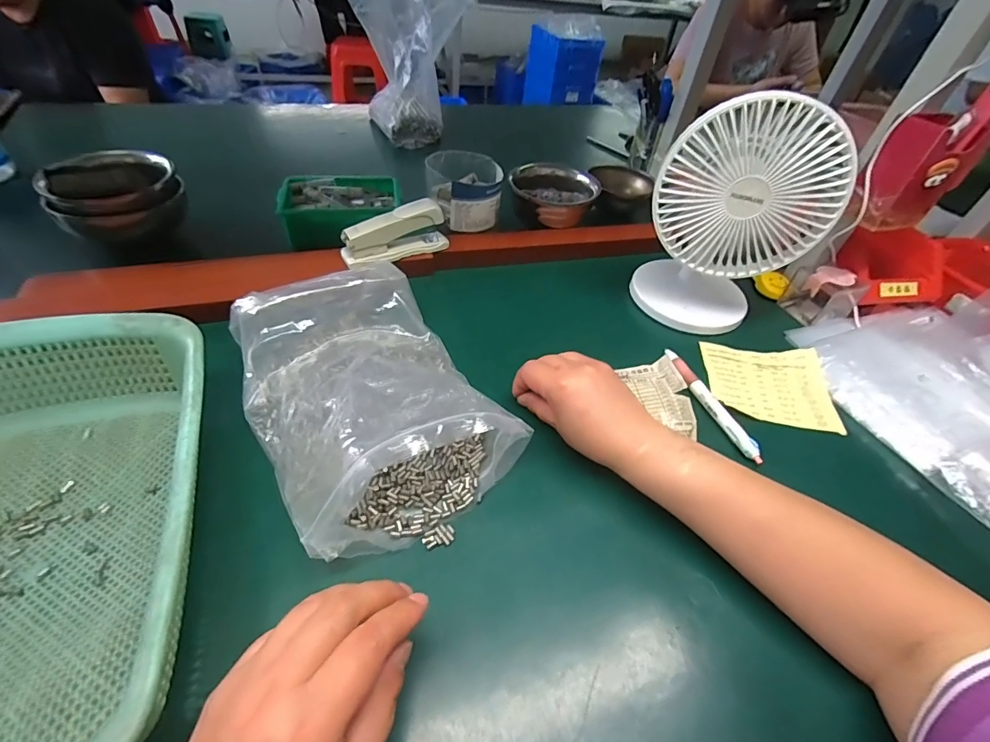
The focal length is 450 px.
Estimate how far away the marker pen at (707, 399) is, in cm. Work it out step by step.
Edges: (664, 353), (762, 462)
Actual span parallel to the image plane ~ 14.1 cm
Span in pixels = sqrt((762 - 664)**2 + (462 - 353)**2) = 147 px
Distance from the camera = focal length * actual span / span in pixels = 450 * 14.1 / 147 = 43.2 cm
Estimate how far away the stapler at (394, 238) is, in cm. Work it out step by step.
Edges: (342, 240), (444, 217)
Actual span parallel to the image plane ~ 12.0 cm
Span in pixels = sqrt((444 - 342)**2 + (240 - 217)**2) = 105 px
Distance from the camera = focal length * actual span / span in pixels = 450 * 12.0 / 105 = 51.4 cm
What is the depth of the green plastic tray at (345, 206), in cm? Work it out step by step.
Edges: (276, 201), (401, 201)
Actual span parallel to the image plane ~ 16.1 cm
Span in pixels = 401 - 276 = 125 px
Distance from the camera = focal length * actual span / span in pixels = 450 * 16.1 / 125 = 58.0 cm
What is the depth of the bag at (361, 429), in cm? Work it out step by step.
Edges: (321, 276), (443, 544)
Actual span parallel to the image plane ~ 23.9 cm
Span in pixels = sqrt((443 - 321)**2 + (544 - 276)**2) = 294 px
Distance from the camera = focal length * actual span / span in pixels = 450 * 23.9 / 294 = 36.6 cm
